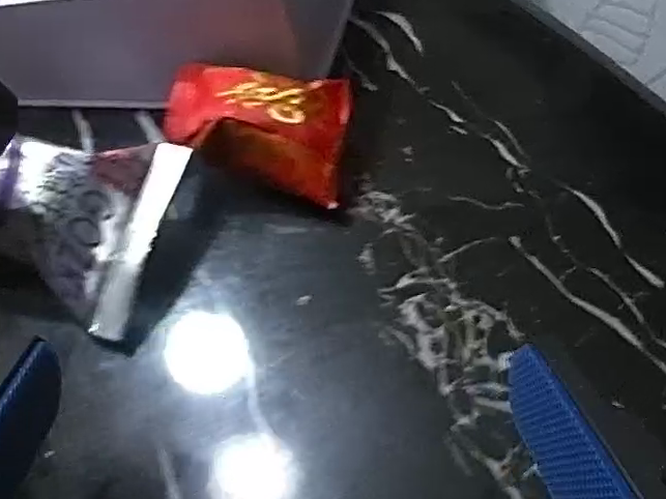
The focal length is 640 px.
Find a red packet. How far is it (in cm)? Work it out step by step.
Pixel: (265, 125)
Edges: (164, 120), (342, 144)
Span in the image = sqrt((342 - 164)**2 + (144 - 120)**2) = 180 px
Real span ~ 6.4 cm
Distance = focal length * real span / span in the image = 640 * 6.4 / 180 = 22.8 cm
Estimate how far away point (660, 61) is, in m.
0.421
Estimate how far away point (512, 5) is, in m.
0.279
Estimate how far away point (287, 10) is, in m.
0.220
